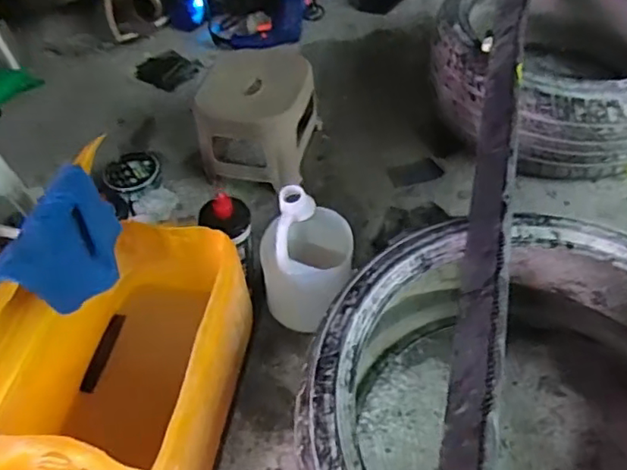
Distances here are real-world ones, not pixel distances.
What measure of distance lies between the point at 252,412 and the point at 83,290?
15.07 inches

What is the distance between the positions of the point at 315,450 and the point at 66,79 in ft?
4.14

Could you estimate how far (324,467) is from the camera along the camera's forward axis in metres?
0.64

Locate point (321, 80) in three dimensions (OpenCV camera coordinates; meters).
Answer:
(0.020, -0.399, 1.494)

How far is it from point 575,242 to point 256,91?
69.0cm

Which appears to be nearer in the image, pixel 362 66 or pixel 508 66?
pixel 508 66

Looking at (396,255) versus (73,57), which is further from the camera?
(73,57)

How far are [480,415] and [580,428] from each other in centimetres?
40.3

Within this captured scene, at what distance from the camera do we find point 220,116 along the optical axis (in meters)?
1.17

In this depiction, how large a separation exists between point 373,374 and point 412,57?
86.2 cm

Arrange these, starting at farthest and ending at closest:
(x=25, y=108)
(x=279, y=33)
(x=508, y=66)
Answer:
(x=279, y=33) → (x=25, y=108) → (x=508, y=66)

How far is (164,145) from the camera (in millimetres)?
1403

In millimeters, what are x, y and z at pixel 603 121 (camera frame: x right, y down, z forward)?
(561, -220, 1103)

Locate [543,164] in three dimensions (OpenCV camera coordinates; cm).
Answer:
(48.7, -14.8, 120.7)

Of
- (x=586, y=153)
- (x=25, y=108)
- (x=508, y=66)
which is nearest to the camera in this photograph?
(x=508, y=66)

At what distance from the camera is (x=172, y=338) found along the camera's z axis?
3.374 feet

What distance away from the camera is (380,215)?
119.6cm

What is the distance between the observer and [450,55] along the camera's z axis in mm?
1218

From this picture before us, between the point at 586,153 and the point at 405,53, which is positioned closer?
the point at 586,153

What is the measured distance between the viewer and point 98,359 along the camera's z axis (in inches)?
36.66

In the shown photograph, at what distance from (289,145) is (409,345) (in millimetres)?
480

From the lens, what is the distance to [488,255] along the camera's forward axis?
741 millimetres

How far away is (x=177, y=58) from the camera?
1573 millimetres
